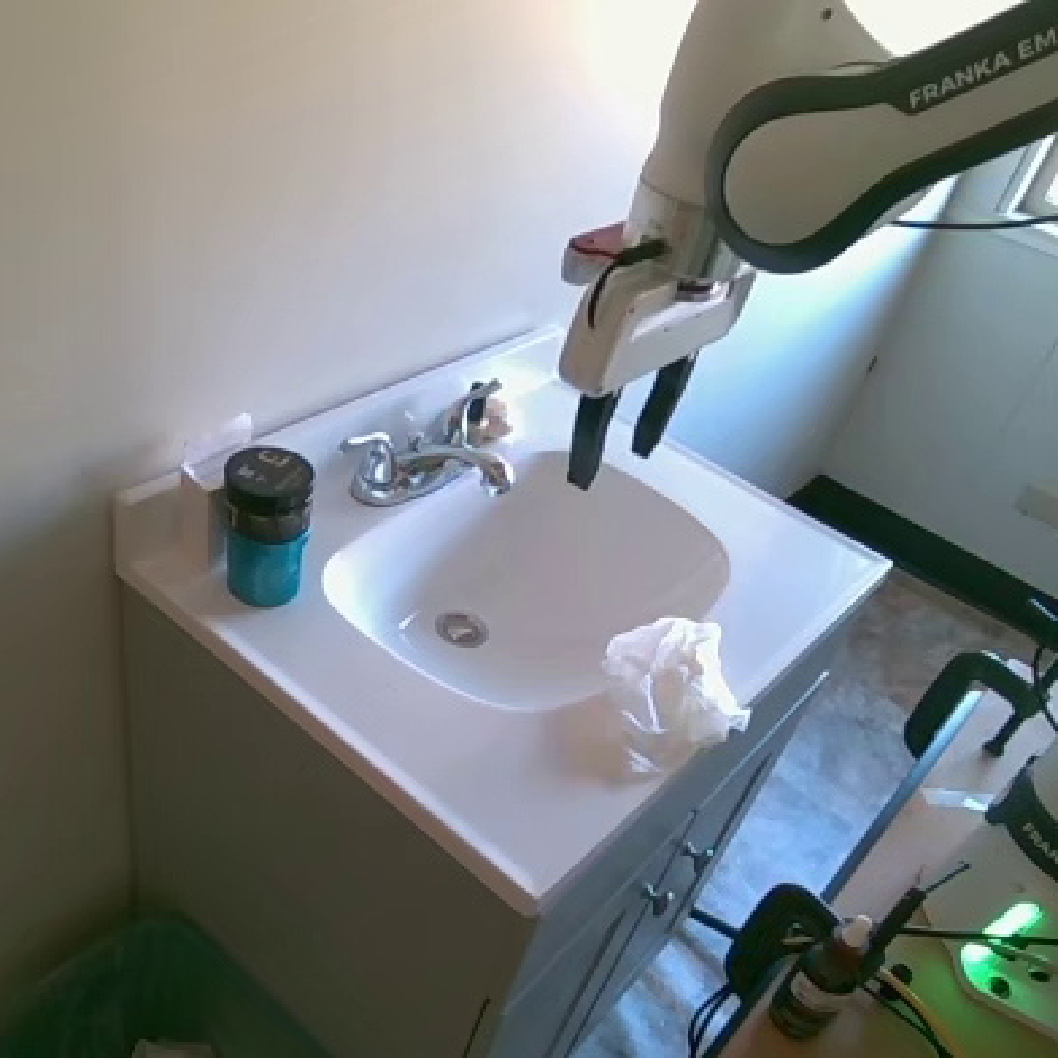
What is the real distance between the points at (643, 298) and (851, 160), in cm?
17.2
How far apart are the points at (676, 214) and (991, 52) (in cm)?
21.2
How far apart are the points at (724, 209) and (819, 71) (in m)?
0.122
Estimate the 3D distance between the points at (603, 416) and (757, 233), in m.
0.203
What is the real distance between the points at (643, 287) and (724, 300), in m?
0.131
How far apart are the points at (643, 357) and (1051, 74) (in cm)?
29.1
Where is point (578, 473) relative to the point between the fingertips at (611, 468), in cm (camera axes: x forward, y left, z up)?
-3.6, 3.3, -1.0
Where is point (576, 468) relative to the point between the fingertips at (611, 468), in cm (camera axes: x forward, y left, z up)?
-3.7, 3.5, -0.6
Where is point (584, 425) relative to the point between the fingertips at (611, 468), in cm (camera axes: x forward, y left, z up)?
-6.8, 3.5, 2.1
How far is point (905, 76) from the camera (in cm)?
52.0
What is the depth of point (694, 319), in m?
0.774
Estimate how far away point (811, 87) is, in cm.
54.6
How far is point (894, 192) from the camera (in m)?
0.543
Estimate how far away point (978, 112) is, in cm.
51.0
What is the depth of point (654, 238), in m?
0.703
